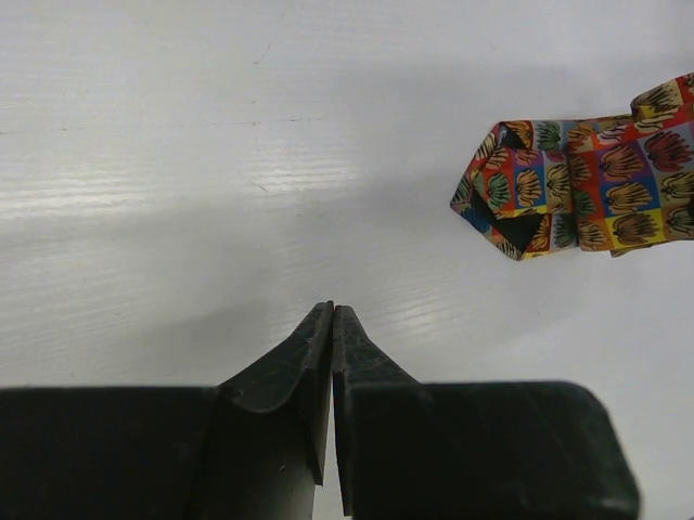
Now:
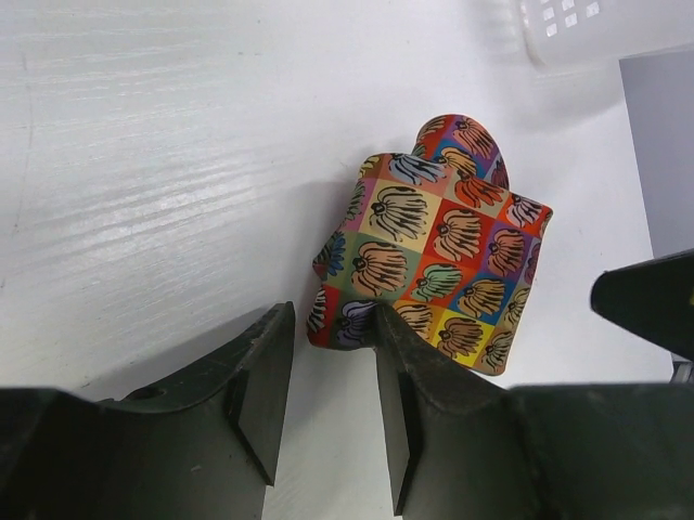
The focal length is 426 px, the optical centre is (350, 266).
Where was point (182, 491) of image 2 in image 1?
on the gripper
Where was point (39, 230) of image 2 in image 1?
[293, 22]
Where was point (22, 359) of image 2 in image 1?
[268, 90]
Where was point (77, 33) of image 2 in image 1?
out of view
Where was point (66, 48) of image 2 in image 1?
out of view
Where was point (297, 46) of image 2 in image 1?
out of view
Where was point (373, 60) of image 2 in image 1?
out of view
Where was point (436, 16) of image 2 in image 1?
out of view
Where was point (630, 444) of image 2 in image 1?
on the gripper
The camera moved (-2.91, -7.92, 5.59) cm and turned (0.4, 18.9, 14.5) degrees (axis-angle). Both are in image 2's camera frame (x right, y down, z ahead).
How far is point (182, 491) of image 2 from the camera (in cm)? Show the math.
Match in image 1: it moves with the camera, so can't triangulate
Depth ≈ 6.0 cm
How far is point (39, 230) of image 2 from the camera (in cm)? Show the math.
Match in image 1: (293, 22)
Lens distortion: small
With the camera's turn undone = (293, 22) rotated by (-0.4, -18.9, -14.5) degrees = (69, 37)
Parallax in y = 37 - 230 = -193 px
Pixels from centre = 37 - 266 = -229 px
Depth = (focal length · move down - pixels from centre · move ahead) / parallax = (426 · (-7.92) - (-229) · 5.59) / (-193) = (-3373.92 - (-1280.11)) / (-193) = -2093.81 / (-193) = 10.8 cm
